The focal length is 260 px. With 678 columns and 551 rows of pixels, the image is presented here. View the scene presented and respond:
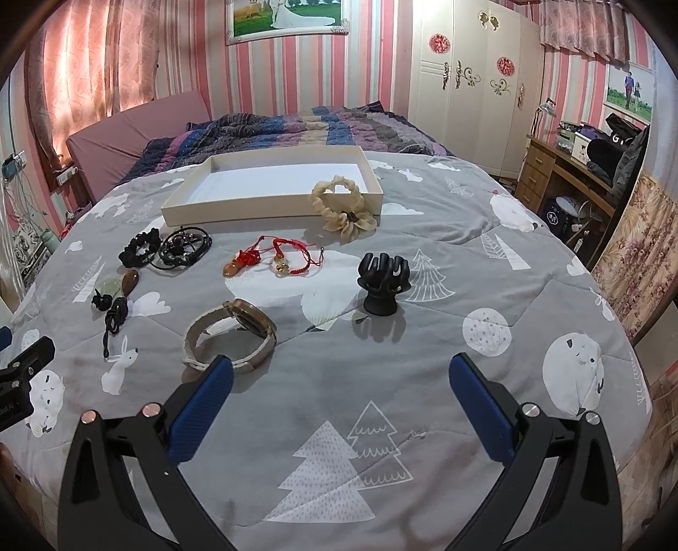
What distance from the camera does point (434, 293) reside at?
0.823 feet

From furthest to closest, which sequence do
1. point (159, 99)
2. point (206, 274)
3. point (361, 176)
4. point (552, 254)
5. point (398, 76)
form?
point (398, 76)
point (159, 99)
point (361, 176)
point (552, 254)
point (206, 274)

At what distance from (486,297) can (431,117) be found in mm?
2508

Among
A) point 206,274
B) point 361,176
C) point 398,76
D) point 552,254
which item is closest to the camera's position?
point 206,274

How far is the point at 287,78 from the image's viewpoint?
2.213 metres

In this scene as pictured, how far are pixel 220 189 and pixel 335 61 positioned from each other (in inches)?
108.83

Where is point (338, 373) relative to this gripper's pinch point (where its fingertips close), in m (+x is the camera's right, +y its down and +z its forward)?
(-0.002, 0.035, 0.060)

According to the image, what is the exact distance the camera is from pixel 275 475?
0.425ft

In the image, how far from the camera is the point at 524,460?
0.136ft

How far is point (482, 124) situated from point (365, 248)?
275.7cm

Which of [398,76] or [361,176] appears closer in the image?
[361,176]

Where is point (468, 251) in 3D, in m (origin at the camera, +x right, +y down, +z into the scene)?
(0.165, -0.034, 0.304)

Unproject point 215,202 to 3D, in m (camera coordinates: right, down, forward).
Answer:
(-0.169, -0.104, 0.317)

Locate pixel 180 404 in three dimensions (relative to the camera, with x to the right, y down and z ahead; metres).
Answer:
(-0.053, 0.042, 0.068)

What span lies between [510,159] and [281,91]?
8.849 ft

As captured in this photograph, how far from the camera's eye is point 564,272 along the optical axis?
0.915 feet

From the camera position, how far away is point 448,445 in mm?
144

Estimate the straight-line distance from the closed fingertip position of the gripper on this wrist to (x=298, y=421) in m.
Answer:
0.076

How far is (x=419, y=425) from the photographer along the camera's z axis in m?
0.158

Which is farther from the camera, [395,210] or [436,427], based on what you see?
[395,210]

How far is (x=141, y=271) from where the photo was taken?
266 millimetres

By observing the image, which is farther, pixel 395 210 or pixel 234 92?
pixel 234 92

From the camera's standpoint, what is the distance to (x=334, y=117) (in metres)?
1.966

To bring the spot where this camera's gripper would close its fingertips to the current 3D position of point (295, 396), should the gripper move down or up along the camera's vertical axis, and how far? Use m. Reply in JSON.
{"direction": "down", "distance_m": 0.049}

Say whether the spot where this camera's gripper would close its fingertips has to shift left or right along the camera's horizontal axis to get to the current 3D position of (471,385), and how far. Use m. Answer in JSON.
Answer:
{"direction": "right", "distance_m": 0.049}

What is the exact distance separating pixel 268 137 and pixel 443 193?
144.9cm

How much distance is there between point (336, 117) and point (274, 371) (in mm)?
2203
